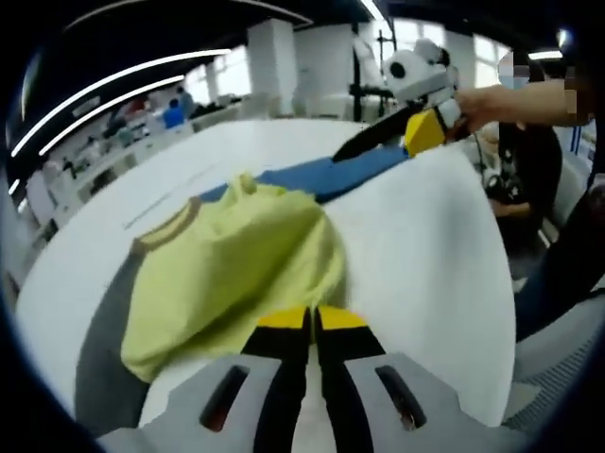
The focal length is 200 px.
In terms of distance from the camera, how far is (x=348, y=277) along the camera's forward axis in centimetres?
17.1

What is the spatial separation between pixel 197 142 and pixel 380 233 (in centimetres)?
80.3

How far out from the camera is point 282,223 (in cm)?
15.8

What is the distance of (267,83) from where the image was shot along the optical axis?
336.0cm

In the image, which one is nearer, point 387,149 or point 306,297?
point 306,297

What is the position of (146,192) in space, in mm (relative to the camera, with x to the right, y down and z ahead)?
(-397, -71, 365)

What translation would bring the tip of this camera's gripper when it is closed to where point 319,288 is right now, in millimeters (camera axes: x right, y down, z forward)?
(10, -1, 17)

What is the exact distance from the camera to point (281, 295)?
14.4 centimetres

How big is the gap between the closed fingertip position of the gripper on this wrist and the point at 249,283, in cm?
4.8

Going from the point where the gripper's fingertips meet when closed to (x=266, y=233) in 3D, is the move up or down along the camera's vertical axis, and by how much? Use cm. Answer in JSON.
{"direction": "up", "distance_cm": 4.1}

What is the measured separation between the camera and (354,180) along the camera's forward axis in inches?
11.67

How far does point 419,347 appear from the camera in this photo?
11.2cm

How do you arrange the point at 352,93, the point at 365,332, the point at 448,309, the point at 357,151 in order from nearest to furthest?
the point at 365,332 → the point at 448,309 → the point at 357,151 → the point at 352,93

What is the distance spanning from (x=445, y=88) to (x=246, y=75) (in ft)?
16.47

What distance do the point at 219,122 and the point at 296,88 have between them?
2.32 meters

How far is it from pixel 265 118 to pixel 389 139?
259.1cm

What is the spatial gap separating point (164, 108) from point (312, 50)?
417.5cm

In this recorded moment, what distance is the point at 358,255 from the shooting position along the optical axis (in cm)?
19.0

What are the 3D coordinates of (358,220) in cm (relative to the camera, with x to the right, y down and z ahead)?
(5.6, -0.1, 23.1)

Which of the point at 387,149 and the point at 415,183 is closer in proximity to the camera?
the point at 415,183

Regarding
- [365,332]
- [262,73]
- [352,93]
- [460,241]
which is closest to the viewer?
[365,332]

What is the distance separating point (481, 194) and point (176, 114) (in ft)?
9.01

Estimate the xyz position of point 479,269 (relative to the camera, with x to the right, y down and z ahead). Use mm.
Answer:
(180, 51, 152)

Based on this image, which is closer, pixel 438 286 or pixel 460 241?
pixel 438 286

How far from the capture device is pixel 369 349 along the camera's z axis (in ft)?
0.22

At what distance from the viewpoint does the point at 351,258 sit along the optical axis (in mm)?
188

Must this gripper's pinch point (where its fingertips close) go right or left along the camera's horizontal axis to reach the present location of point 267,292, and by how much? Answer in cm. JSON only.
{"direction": "left", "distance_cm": 3.2}
